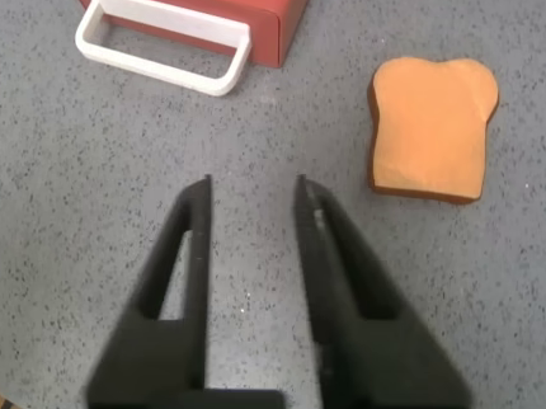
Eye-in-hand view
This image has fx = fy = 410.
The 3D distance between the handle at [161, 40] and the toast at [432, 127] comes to 0.254 meters.
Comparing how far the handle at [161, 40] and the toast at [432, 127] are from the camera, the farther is the handle.
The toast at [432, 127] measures 0.084 meters across.
